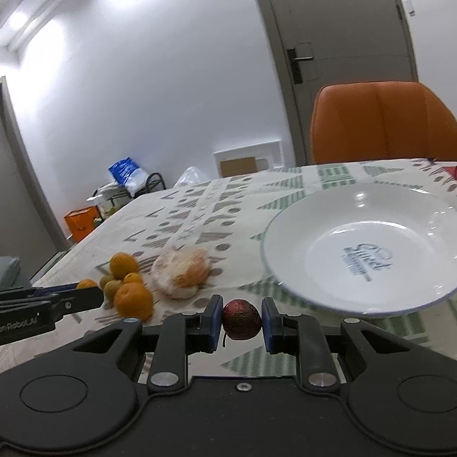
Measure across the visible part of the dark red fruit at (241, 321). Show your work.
Physical span ≈ 2.0 cm
Endpoints: (236, 299), (246, 340)
Span in the image = √((246 - 236)² + (340 - 299)²) = 42 px
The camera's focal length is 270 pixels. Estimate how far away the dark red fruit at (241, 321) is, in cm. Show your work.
Depth = focal length · physical span / span in the image = 270 · 2.0 / 42 = 12.9 cm
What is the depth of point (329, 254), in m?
0.268
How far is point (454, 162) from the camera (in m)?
0.412
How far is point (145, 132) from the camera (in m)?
1.832
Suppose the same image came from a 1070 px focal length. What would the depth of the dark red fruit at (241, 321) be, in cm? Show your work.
Depth = focal length · physical span / span in the image = 1070 · 2.0 / 42 = 51.0 cm
